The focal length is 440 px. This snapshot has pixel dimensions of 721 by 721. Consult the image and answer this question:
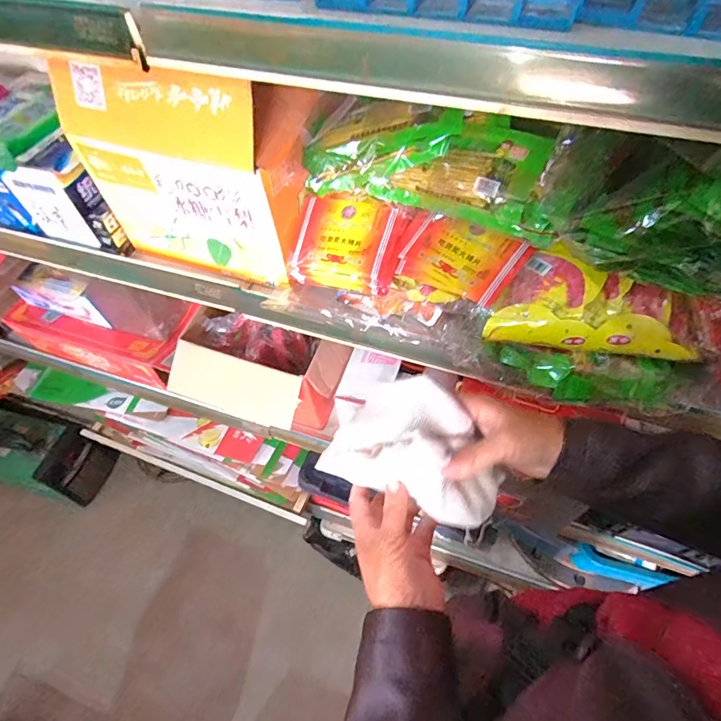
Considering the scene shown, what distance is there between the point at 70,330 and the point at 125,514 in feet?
1.856

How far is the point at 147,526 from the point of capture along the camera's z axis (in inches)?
49.26

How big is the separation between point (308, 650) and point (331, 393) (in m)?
0.666

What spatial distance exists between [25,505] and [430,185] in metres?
1.518

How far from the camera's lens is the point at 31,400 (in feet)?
4.053

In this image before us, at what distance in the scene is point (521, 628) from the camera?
1.123 feet

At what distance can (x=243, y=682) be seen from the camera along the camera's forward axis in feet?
3.546

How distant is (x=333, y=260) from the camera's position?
59.1 cm

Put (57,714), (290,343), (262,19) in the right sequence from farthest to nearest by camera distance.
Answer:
1. (57,714)
2. (290,343)
3. (262,19)

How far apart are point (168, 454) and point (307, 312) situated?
73.2 centimetres

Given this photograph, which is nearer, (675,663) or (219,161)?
(675,663)

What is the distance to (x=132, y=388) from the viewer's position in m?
1.016

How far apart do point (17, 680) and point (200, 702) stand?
1.352 ft

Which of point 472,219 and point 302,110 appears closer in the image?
point 472,219

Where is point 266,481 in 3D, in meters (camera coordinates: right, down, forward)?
(-0.220, 0.285, 1.035)

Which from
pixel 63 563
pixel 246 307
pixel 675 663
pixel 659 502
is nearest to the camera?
pixel 675 663

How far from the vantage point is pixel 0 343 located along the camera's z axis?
1.084 metres

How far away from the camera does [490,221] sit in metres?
0.519

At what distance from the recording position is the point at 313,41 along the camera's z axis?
1.220 ft

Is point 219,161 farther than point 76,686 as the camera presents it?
No

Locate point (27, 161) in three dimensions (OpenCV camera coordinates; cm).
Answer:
(-48.4, -28.9, 64.6)

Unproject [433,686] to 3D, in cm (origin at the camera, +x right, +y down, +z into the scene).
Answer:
(5.0, 22.2, 29.8)

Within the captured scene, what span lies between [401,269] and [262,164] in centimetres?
21.4
